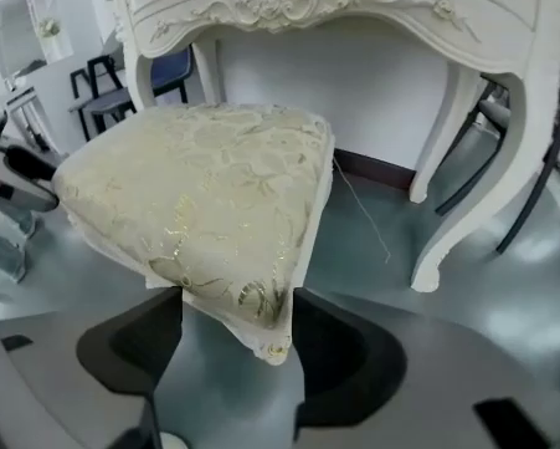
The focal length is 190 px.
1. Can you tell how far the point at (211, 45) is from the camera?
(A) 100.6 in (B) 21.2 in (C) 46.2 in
B
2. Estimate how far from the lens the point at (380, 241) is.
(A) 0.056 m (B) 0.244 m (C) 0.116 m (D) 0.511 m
D
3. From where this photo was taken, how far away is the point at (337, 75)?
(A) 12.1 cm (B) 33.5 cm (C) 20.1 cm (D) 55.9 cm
D
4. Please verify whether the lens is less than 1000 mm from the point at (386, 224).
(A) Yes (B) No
A
